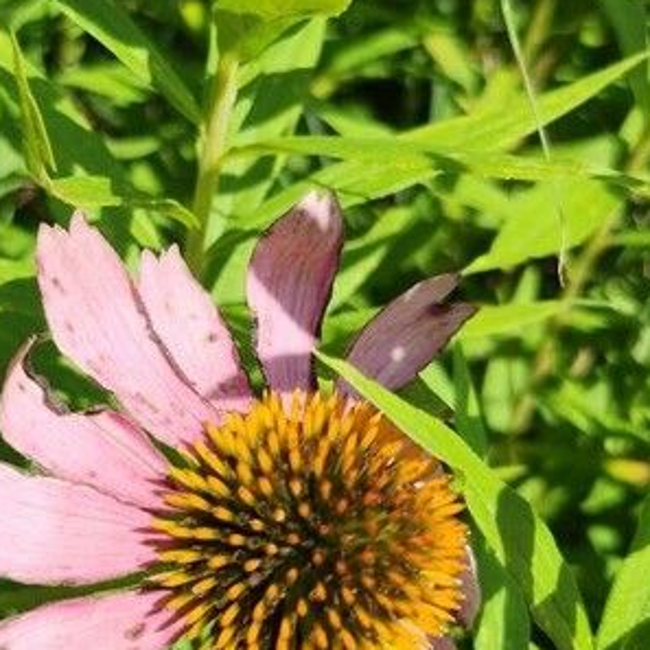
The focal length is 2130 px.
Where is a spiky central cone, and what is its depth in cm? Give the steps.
Pixel: (309, 546)
Endpoints: (178, 456), (438, 635)
Size in pixels = sqrt((438 - 178)^2 + (635 - 456)^2) = 316 px
Real size: about 3.4 cm
Depth = focal length * real size / size in pixels = 2130 * 3.4 / 316 = 22.9 cm
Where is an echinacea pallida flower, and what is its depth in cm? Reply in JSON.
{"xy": [206, 535], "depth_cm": 22.5}
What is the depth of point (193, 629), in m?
0.225
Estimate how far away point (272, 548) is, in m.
0.225
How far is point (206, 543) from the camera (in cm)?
22.9
